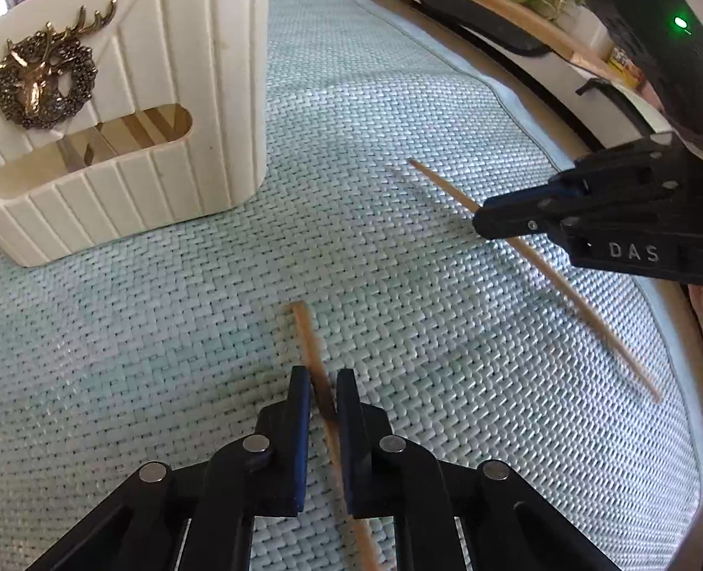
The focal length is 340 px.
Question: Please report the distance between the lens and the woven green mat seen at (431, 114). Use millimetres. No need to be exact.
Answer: 233

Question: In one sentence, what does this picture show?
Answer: Two black robot grippers are at work with thin wooden sticks over a pale blue-green woven surface, near a white slotted container.

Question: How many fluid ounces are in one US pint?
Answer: There are 16 US fluid ounces in one US pint.

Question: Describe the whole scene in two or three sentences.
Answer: A pale blue-green woven covering fills most of the view, with a ribbed white container bearing a dark metallic deer-head ornament at the upper left. A black gripper at the bottom has a thin wooden stick between its jaws, and another black gripper on the right is at a second stick. Some partly visible items, including black and white ones, sit in the background at the upper right.

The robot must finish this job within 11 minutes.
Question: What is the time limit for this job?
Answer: 11 minutes

